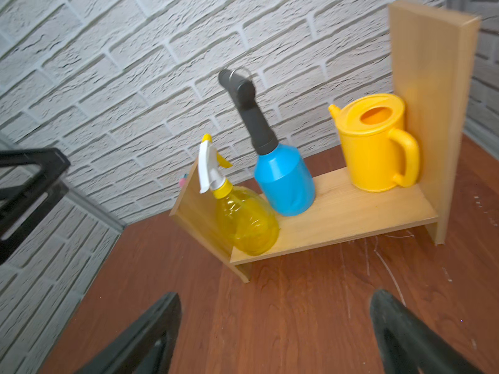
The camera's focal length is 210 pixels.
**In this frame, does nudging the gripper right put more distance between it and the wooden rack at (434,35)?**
nope

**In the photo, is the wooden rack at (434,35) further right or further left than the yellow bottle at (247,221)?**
right

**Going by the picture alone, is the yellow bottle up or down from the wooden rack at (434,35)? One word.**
down

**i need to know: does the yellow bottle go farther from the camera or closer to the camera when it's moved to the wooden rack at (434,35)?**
closer

